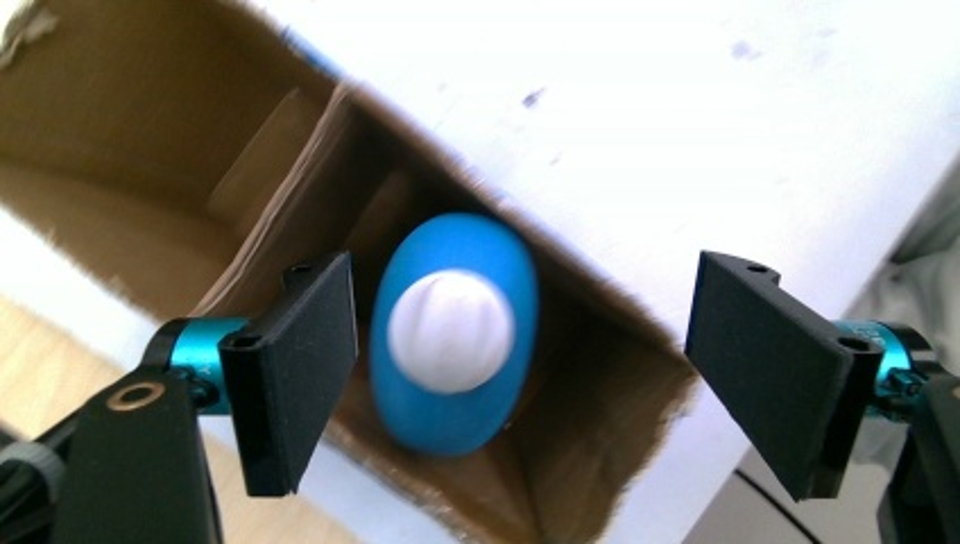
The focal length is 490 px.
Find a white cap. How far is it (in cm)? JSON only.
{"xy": [451, 332], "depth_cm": 12.7}
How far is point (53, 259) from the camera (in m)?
0.32
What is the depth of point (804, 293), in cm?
32.8
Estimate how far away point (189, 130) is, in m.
0.26
